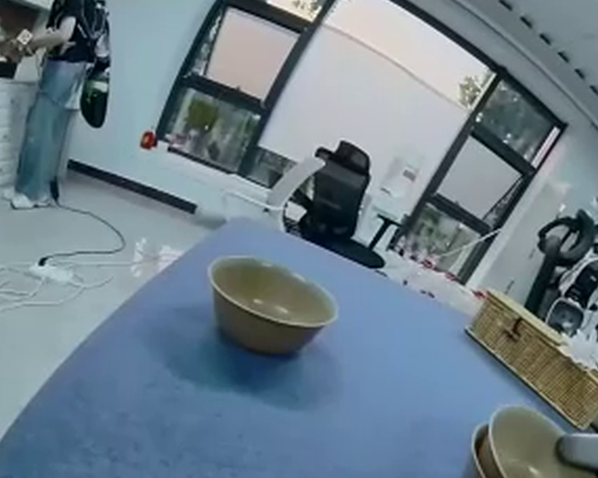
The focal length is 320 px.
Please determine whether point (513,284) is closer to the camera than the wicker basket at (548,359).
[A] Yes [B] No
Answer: [B] No
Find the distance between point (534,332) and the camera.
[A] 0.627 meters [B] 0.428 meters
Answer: [B] 0.428 meters
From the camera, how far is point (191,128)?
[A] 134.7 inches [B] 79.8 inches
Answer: [A] 134.7 inches
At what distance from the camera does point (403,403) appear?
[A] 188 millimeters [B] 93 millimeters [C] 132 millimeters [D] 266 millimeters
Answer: [D] 266 millimeters
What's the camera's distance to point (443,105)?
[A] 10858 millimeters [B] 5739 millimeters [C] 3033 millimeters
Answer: [C] 3033 millimeters
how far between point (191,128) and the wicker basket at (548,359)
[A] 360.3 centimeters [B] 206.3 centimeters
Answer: [A] 360.3 centimeters
